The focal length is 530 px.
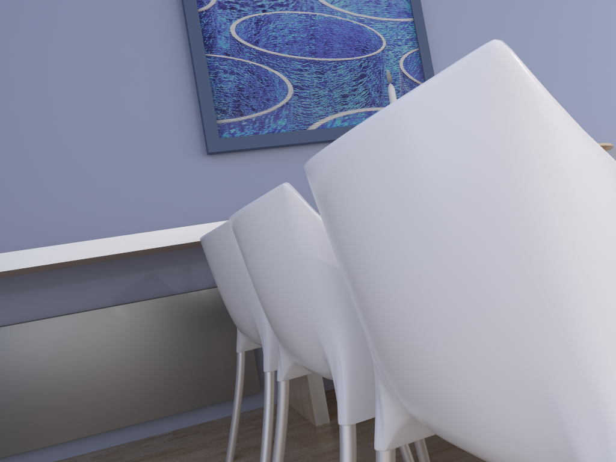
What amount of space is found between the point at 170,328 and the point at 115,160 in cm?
78

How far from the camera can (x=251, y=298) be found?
1493 millimetres

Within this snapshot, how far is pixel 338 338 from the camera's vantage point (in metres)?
0.93

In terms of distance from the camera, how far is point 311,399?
6.79ft

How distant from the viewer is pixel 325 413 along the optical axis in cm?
208

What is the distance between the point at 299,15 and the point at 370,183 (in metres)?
2.36

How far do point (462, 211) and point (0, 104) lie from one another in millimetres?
2368

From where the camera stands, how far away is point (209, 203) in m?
2.48

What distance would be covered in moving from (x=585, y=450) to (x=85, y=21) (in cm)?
257

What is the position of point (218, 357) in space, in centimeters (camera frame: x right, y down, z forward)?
(-40, 55, 235)

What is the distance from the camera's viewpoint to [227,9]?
99.3 inches

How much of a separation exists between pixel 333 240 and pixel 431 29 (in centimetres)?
264

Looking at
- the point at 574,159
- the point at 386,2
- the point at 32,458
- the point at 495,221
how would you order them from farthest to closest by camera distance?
the point at 386,2, the point at 32,458, the point at 495,221, the point at 574,159

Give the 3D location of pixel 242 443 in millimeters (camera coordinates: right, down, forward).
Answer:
(-247, 802, 2018)

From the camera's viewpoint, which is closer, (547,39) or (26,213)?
(26,213)

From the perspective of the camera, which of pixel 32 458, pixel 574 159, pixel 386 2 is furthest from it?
pixel 386 2

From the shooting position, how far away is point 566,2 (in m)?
3.25

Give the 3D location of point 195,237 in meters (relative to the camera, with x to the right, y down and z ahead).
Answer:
(-0.42, 0.02, 1.99)

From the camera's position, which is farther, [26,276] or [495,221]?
[26,276]

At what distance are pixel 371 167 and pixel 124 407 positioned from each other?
207 centimetres

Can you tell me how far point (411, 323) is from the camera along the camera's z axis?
20.4 inches

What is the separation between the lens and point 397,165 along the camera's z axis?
47cm

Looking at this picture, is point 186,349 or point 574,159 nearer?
point 574,159
